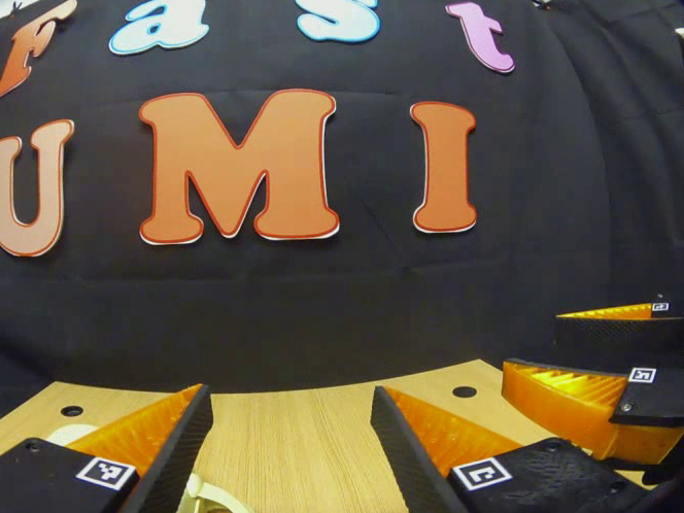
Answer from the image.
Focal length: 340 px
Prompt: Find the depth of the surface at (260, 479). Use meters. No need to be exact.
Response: 0.39

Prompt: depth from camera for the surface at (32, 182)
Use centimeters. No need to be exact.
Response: 43

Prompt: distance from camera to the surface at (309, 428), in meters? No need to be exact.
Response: 0.55

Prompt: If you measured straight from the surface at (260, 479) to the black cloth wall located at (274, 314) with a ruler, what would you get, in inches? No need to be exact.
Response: 14

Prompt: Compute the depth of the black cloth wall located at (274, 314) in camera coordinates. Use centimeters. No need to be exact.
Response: 62

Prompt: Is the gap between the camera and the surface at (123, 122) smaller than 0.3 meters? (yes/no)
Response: No

